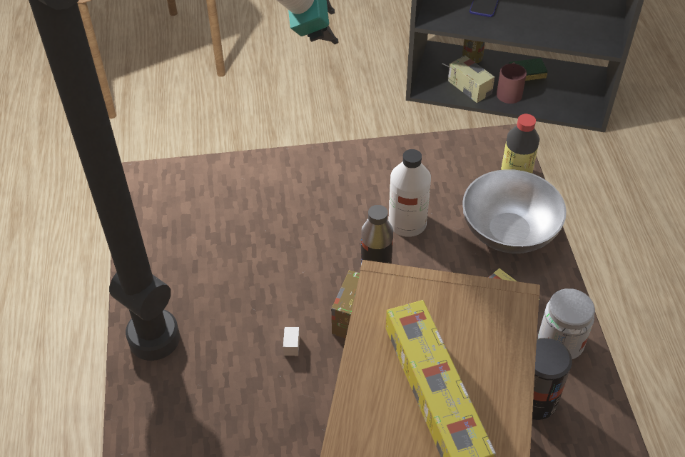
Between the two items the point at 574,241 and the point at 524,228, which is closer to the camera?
the point at 524,228

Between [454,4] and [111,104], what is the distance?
42.93 inches

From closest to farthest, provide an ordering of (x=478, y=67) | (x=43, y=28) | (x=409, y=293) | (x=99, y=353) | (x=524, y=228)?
1. (x=43, y=28)
2. (x=409, y=293)
3. (x=524, y=228)
4. (x=99, y=353)
5. (x=478, y=67)

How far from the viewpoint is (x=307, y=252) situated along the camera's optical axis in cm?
152.5

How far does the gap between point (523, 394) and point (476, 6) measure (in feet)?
6.33

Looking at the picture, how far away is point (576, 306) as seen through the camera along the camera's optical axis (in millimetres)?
1330

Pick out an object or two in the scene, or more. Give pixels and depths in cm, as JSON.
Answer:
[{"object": "block", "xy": [291, 341], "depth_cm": 138.2}, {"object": "bowl", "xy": [514, 211], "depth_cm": 157.4}]

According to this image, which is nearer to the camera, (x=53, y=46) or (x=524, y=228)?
(x=53, y=46)

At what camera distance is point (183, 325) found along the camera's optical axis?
4.698ft

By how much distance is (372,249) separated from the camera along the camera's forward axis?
55.85 inches

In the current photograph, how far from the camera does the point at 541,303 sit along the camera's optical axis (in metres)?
1.45

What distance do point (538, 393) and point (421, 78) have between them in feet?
5.95

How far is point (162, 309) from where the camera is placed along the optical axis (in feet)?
4.35

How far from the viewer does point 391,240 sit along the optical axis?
1.42 metres

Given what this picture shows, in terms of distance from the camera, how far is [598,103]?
9.333ft

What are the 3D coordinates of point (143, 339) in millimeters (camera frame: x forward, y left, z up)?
(1374, 301, -168)

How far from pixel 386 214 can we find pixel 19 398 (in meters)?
1.26

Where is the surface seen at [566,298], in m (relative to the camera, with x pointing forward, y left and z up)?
(1.339, -0.329, -0.103)
